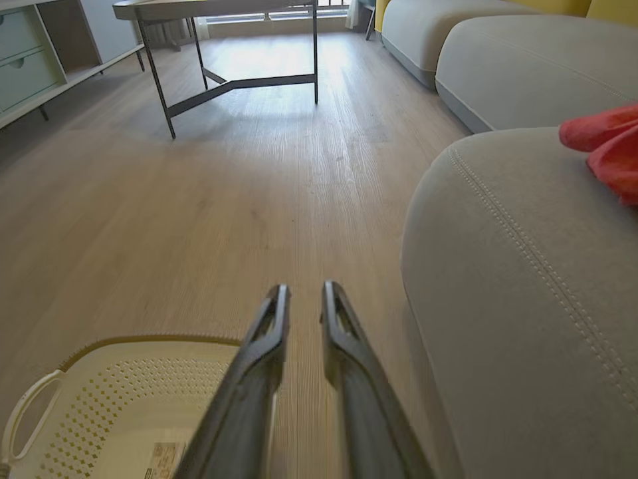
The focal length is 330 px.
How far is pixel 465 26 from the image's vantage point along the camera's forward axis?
3.922ft

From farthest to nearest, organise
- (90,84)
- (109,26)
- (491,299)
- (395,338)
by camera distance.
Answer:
(90,84), (109,26), (395,338), (491,299)

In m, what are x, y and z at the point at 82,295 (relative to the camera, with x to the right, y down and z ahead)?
(-0.530, 0.126, 0.701)

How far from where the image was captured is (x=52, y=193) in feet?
3.400

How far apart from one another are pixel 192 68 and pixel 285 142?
1368mm

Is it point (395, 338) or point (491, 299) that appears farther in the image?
point (395, 338)

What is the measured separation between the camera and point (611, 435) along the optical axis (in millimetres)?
184

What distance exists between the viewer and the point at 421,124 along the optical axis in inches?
51.01

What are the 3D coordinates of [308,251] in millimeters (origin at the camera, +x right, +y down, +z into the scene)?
(-27, 28, 784)

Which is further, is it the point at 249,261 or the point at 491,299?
the point at 249,261

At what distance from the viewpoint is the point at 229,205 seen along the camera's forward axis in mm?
943

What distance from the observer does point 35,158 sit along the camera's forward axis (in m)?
1.234

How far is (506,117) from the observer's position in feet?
3.047

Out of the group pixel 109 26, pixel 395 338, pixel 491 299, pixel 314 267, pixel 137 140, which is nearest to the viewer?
pixel 491 299

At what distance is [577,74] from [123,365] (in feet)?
3.223

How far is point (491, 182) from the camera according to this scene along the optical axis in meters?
0.352

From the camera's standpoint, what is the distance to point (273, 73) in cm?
191.0

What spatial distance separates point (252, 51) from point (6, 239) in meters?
2.107

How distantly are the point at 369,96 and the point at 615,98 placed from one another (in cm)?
111.2

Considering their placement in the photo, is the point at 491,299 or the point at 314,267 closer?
the point at 491,299

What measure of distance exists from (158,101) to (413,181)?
1437 mm

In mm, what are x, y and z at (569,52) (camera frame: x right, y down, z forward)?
(568, -423, 744)

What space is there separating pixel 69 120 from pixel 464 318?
1.951 meters
